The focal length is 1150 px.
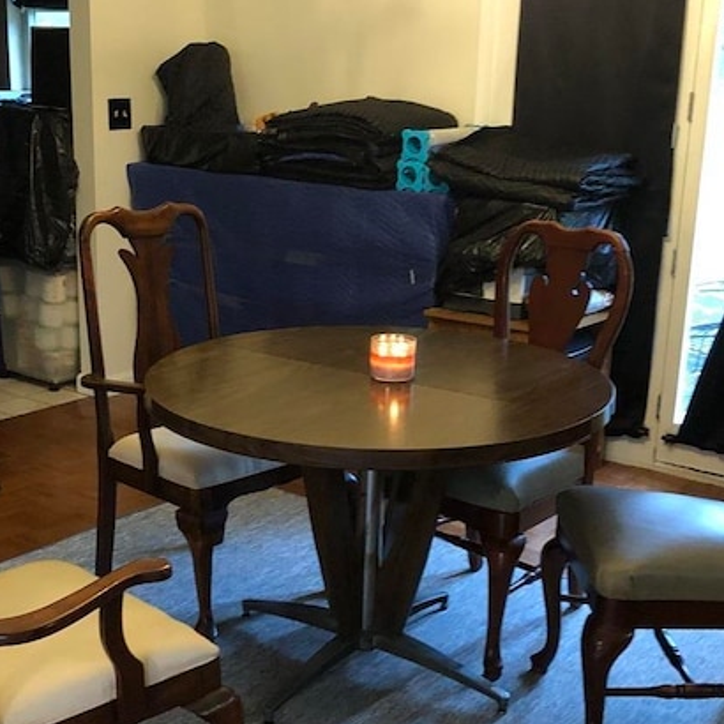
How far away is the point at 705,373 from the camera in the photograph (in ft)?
12.6

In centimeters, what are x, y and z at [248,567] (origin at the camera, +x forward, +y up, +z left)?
(317, -57, 32)

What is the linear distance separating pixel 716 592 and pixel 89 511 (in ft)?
6.82

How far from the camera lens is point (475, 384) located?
243 centimetres

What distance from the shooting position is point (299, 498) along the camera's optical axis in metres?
3.72

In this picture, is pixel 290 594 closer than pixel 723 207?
Yes

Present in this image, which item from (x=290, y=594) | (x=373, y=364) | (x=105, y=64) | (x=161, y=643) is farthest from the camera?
(x=105, y=64)

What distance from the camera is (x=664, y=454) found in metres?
4.05

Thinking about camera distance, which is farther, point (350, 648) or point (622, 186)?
point (622, 186)

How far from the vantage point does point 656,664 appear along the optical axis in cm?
273

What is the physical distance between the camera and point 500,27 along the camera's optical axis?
13.4 ft

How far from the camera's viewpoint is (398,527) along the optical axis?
252 centimetres

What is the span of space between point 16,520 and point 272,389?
1511 mm

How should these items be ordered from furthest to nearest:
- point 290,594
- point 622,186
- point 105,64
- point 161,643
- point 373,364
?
point 105,64, point 622,186, point 290,594, point 373,364, point 161,643

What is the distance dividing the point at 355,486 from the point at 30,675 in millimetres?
1150

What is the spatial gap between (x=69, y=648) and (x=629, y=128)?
2.75 meters

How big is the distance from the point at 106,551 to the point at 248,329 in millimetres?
1675

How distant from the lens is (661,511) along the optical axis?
2.39 meters

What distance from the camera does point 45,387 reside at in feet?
16.1

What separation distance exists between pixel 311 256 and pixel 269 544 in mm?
1249

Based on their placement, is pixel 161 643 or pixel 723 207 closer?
pixel 161 643

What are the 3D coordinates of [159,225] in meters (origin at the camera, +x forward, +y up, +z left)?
(2.94, 0.35, 0.52)

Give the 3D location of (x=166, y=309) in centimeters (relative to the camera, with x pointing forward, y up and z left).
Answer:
(293, 13, 50)
